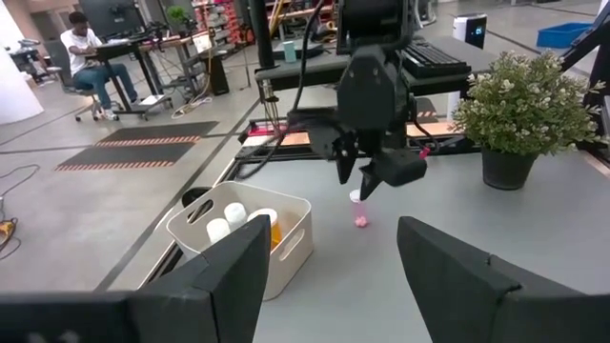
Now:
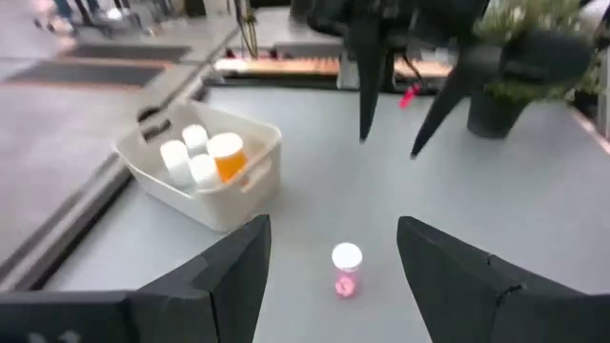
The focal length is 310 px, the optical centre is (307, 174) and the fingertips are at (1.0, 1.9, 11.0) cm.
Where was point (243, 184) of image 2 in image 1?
[280, 253]
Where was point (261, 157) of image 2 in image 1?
[295, 227]
